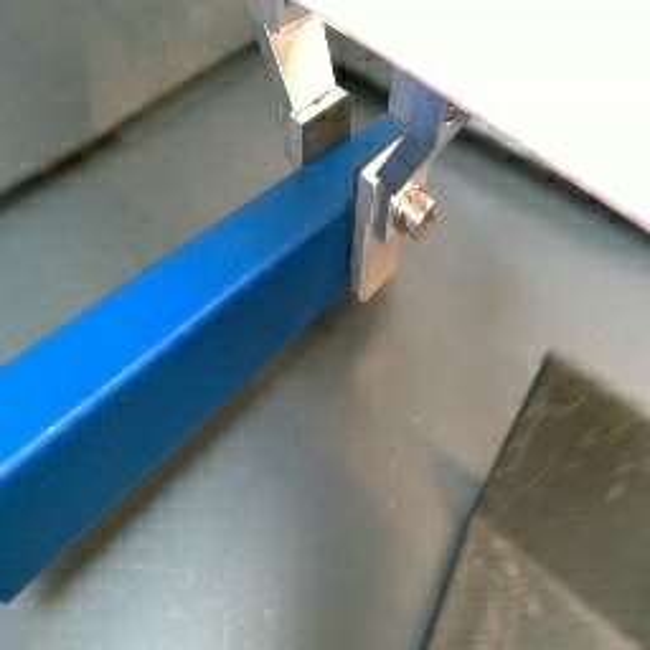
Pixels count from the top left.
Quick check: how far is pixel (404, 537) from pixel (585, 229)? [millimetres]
approx 156 millimetres
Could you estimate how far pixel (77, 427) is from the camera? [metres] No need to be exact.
Approximately 0.09 metres.
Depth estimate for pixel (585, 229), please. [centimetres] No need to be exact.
The camera is 19 centimetres from pixel (585, 229).
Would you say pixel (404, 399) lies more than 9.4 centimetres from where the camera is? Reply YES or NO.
YES.
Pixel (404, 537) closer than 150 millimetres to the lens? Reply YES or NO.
YES.
